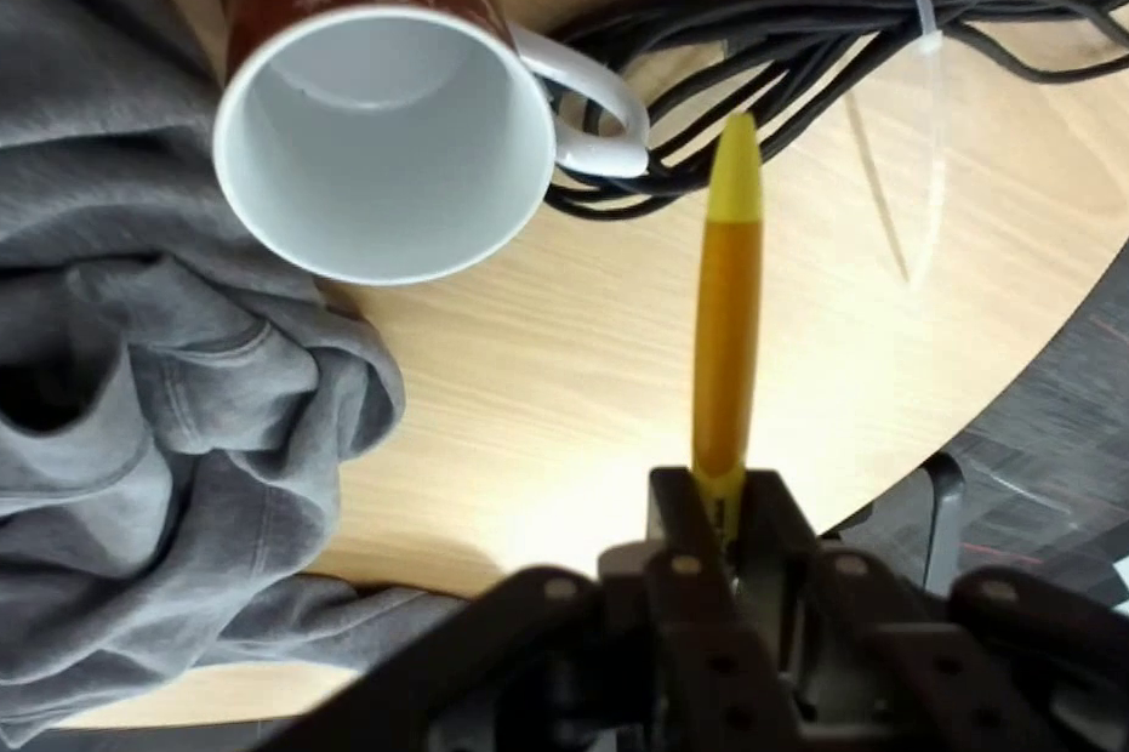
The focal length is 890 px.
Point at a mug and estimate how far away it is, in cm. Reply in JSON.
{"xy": [388, 174], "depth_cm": 29.8}
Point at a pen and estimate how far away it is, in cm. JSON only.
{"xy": [725, 318], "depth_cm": 15.0}
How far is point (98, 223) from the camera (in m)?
0.29
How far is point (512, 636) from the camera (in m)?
0.11
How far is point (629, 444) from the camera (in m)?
0.57
